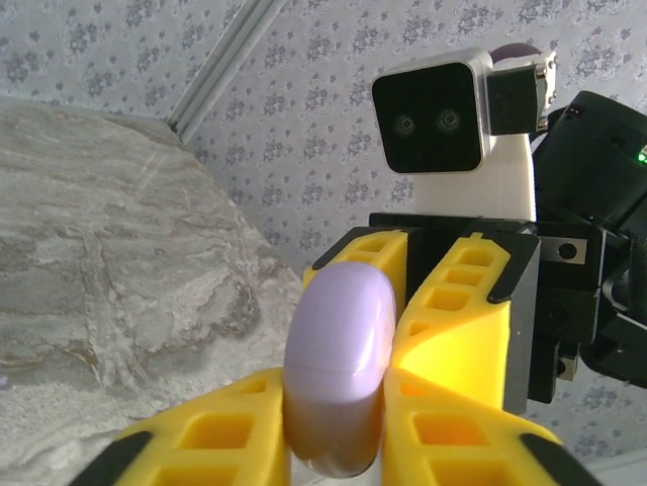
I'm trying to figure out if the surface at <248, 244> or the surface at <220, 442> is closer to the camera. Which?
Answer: surface at <220, 442>
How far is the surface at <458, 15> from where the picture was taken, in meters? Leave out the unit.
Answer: 0.615
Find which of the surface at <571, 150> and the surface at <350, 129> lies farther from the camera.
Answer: surface at <350, 129>
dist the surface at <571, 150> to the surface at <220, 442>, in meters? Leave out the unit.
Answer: 0.193
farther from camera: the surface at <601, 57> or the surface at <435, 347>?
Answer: surface at <601, 57>
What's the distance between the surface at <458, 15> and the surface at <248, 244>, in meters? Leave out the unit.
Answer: 0.494
